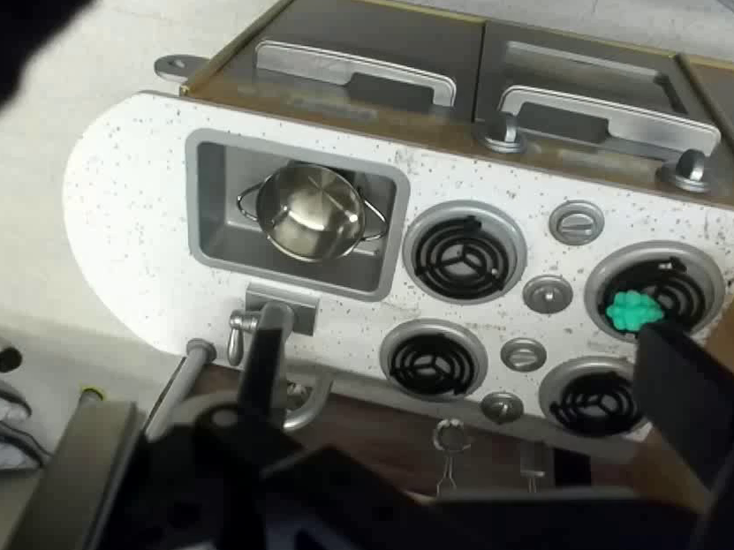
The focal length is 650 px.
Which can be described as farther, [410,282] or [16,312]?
[16,312]

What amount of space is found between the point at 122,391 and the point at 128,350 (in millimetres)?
198

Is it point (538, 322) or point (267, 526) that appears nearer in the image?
point (267, 526)

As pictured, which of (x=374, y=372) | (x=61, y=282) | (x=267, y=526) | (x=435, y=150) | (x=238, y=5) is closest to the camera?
(x=267, y=526)

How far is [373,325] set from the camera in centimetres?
82.0

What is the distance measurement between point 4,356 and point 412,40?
5.350ft

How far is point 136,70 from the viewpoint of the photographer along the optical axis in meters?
1.341

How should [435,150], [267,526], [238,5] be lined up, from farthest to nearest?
[238,5]
[435,150]
[267,526]

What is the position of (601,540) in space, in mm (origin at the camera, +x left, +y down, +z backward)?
(-31, 36, -87)

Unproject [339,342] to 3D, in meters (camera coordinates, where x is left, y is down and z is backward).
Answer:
(0.036, 0.089, -0.850)

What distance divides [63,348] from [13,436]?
19.64 inches

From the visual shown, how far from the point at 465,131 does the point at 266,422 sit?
2.120ft

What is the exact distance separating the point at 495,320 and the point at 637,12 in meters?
0.659

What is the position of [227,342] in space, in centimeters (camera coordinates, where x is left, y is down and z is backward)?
(19.5, 9.5, -89.8)

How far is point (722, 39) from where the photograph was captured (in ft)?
3.602

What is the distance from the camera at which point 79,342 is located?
1.891 meters

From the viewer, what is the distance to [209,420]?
0.369 ft

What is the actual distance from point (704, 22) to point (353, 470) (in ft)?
4.017

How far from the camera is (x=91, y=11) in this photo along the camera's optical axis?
50.43 inches

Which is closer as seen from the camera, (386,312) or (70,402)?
(386,312)

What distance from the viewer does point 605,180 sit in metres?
0.661

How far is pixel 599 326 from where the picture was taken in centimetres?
75.0

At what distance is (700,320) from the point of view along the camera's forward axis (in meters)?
0.699
